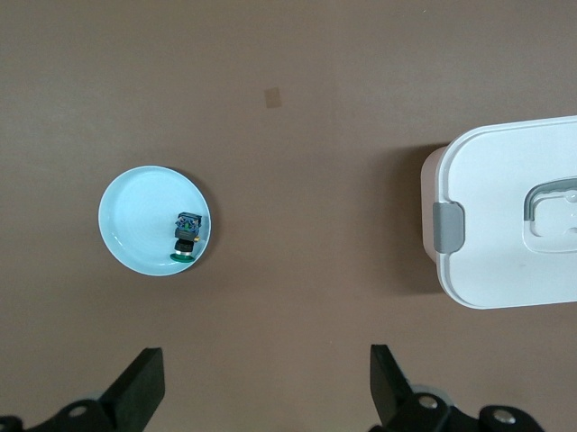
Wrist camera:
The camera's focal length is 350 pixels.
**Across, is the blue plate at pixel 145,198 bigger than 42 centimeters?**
no

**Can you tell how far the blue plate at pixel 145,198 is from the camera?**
580 millimeters

